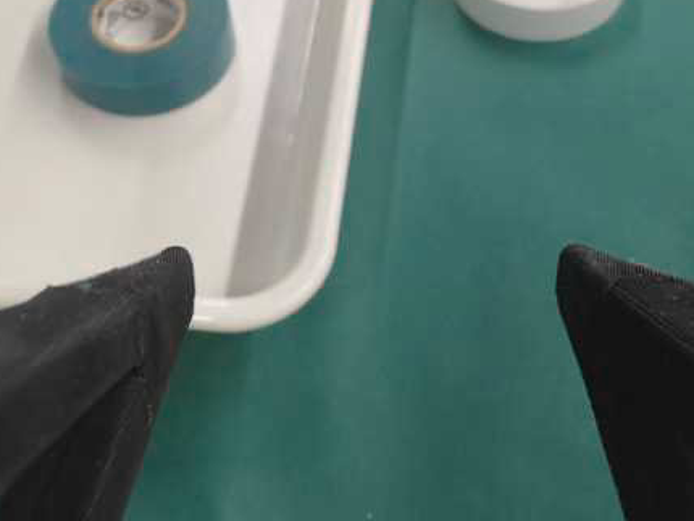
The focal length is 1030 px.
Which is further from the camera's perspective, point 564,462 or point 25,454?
point 564,462

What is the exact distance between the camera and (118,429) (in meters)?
0.14

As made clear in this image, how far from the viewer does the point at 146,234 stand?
37.8 cm

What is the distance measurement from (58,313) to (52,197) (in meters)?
0.28

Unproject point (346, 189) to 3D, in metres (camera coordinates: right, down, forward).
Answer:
(0.000, -0.027, 0.384)

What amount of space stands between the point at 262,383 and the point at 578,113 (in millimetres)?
161

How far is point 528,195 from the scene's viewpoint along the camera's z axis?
37.9cm

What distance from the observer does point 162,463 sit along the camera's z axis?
1.101 feet

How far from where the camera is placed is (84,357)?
0.12 meters

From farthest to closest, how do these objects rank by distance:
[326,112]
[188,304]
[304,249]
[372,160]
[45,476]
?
[372,160] > [326,112] > [304,249] > [188,304] > [45,476]

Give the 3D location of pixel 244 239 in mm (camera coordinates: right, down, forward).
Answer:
(-37, -8, 376)

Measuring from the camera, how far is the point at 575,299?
15.5 cm

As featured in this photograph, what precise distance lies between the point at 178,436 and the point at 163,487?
0.02 meters

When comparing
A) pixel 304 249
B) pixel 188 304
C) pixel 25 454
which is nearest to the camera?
pixel 25 454

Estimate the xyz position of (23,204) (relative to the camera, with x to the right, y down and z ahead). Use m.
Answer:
(-0.121, -0.021, 0.386)

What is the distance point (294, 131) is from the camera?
39.6 centimetres

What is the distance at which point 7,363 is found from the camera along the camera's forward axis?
4.19 inches

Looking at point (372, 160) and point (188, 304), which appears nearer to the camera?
point (188, 304)

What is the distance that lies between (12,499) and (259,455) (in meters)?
0.21

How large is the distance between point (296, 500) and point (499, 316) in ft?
0.31

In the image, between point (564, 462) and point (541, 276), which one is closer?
point (564, 462)

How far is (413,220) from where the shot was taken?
0.38m

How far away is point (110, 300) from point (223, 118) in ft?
0.92
